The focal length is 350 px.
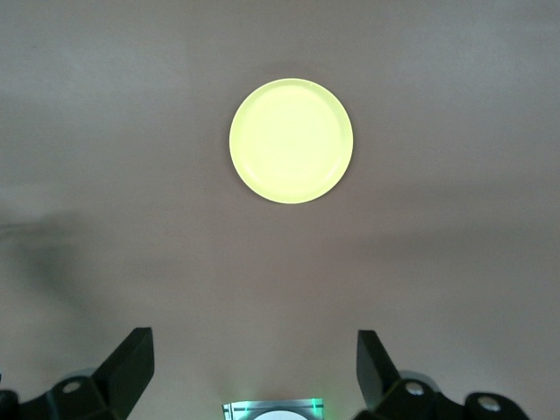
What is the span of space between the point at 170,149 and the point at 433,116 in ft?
1.323

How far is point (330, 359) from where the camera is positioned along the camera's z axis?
0.630m

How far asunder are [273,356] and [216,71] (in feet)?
1.623

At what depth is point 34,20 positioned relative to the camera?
495 mm

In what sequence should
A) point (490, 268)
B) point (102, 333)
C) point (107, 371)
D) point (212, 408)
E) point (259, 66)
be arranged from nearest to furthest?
1. point (107, 371)
2. point (259, 66)
3. point (490, 268)
4. point (102, 333)
5. point (212, 408)

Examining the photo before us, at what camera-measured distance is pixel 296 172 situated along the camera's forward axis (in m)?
0.539

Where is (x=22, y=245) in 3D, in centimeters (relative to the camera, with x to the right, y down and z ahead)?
(-43.4, 6.1, 58.1)

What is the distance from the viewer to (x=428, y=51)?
49.7 cm

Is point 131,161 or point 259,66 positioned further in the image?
point 131,161

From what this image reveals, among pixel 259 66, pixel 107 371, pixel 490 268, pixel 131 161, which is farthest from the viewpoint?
pixel 490 268

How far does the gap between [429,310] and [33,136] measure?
2.328 ft

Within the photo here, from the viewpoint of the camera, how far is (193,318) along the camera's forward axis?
2.006 ft

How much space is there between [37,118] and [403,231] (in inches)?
23.69

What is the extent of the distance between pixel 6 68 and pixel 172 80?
24.5cm

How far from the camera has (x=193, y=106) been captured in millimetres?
522

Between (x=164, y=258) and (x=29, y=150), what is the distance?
268mm

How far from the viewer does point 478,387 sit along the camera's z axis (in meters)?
0.641

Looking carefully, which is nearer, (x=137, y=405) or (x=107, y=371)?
(x=107, y=371)

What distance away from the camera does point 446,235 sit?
0.566 metres

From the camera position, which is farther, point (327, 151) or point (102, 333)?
point (102, 333)

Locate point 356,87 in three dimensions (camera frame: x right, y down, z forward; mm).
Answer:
(112, -181, 511)

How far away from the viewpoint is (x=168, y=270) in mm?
589

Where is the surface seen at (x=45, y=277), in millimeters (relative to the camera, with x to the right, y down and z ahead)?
(-406, 116, 595)
